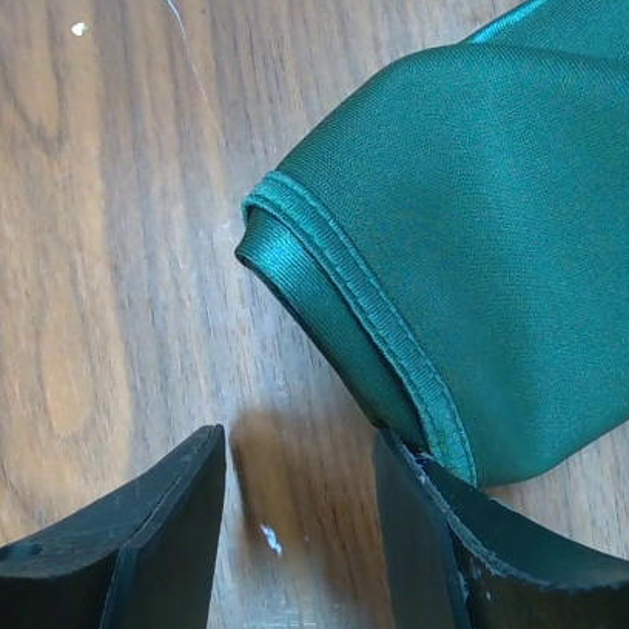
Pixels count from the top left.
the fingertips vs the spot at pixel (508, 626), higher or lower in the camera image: higher
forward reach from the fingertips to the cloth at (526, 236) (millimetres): 16
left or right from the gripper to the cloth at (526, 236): right
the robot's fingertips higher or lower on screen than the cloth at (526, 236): lower
